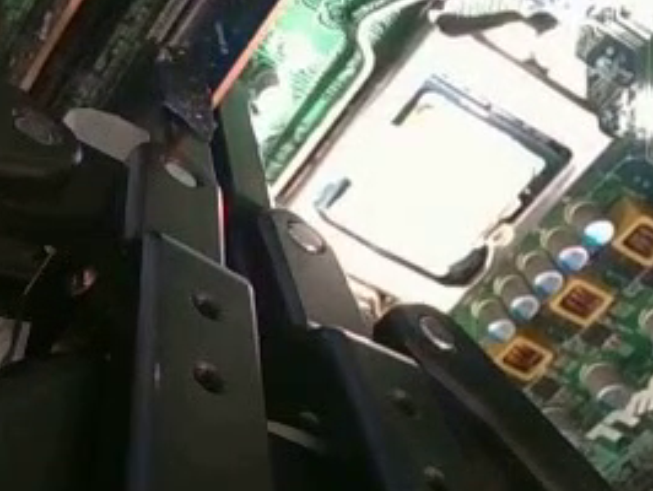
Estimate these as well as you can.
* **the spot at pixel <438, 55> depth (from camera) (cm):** 18.5
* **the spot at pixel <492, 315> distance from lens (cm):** 22.1
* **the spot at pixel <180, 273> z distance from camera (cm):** 9.7
